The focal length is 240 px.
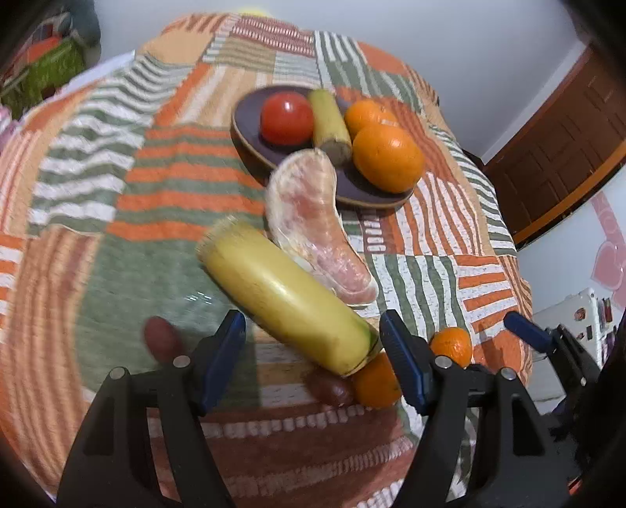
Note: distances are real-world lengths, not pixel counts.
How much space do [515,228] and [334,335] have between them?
2.119m

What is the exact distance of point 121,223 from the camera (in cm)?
12.6

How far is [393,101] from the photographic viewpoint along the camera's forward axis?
331 millimetres

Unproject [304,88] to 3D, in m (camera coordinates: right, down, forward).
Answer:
(-0.012, -0.201, 0.245)

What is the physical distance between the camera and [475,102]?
1.209 meters

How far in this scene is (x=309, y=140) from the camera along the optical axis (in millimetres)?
191

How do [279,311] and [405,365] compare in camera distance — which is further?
[279,311]

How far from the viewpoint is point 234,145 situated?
179 mm

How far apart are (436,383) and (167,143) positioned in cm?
23.4

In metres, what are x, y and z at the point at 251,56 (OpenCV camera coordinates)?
(-0.103, -0.326, 0.291)

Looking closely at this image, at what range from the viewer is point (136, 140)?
150 mm

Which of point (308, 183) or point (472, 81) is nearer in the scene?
point (308, 183)

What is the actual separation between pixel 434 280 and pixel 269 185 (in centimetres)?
15.8

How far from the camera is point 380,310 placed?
159 mm

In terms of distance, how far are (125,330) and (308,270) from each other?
11.5 cm

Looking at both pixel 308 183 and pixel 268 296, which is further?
pixel 308 183

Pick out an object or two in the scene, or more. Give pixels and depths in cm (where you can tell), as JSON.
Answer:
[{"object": "wooden door", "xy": [567, 129]}, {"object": "tomato", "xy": [286, 118], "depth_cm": 16.5}, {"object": "half banana", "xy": [330, 127], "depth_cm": 18.2}, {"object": "dark plate", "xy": [254, 147], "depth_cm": 16.3}, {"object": "pomelo wedge", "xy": [313, 227], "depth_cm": 14.4}]

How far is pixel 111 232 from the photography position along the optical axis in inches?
4.69
